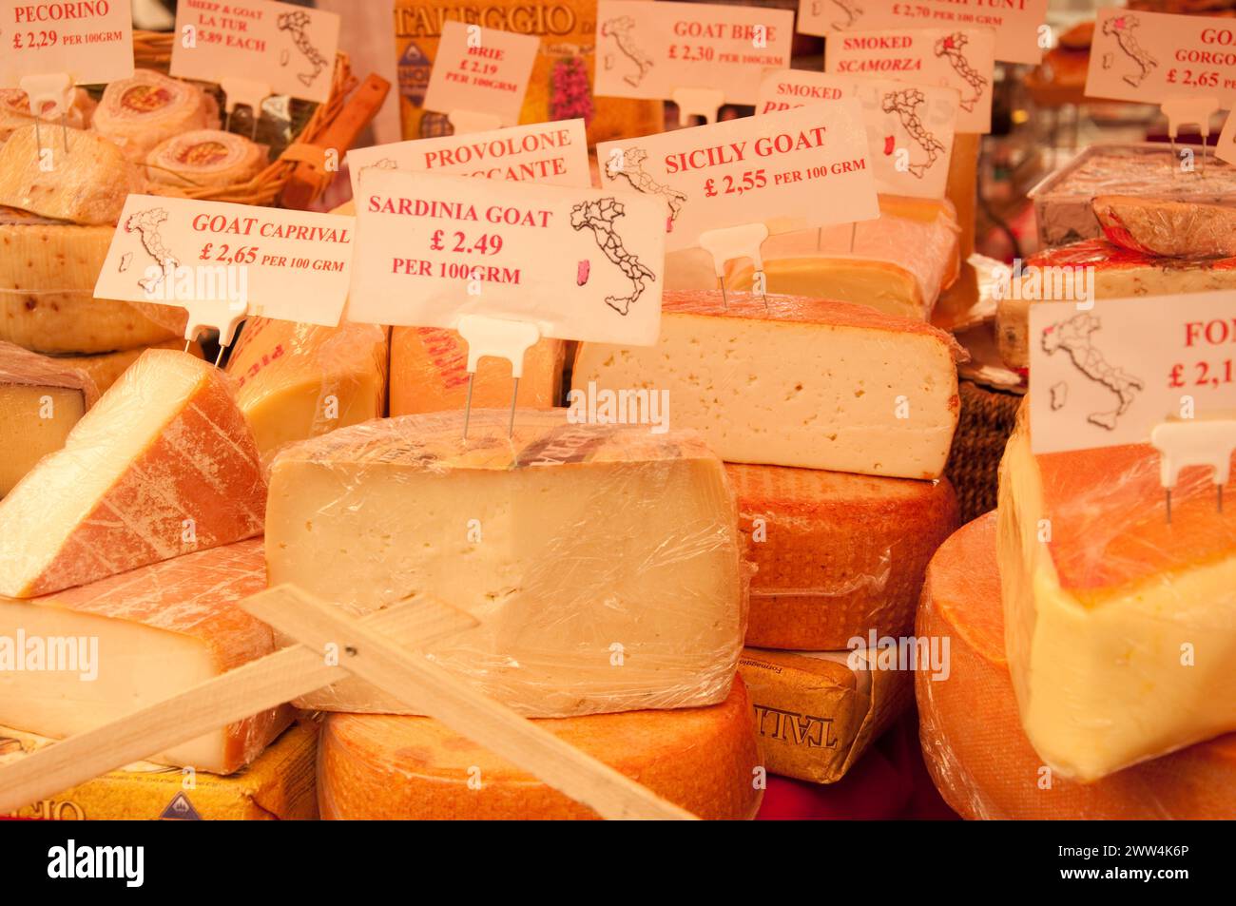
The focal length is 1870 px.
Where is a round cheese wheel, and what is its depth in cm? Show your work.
Pixel: (511, 793)
Edge pixels: (318, 774), (755, 756)
Size in the image = √((755 − 318)² + (774 − 756)²) = 437 px
Actual size ≈ 16.8 cm
Distance from the camera = focal length × actual size ÷ size in the image = 1870 × 16.8 ÷ 437 = 71.9 cm
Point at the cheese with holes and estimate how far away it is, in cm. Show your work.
Pixel: (526, 554)
Edge pixels: (270, 498), (744, 602)
Size in the image = √((744 − 270)² + (602 − 498)²) = 485 px
Actual size ≈ 19.0 cm
Distance from the camera = focal length × actual size ÷ size in the image = 1870 × 19.0 ÷ 485 = 73.3 cm
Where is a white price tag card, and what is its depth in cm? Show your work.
Pixel: (508, 258)
Edge pixels: (357, 240), (662, 272)
Size in the image = √((662 − 357)² + (272 − 240)²) = 307 px
Actual size ≈ 12.2 cm
Distance from the camera = focal length × actual size ÷ size in the image = 1870 × 12.2 ÷ 307 = 74.3 cm
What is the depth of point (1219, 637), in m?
0.619
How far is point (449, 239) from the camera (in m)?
0.747
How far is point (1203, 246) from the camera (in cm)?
91.2
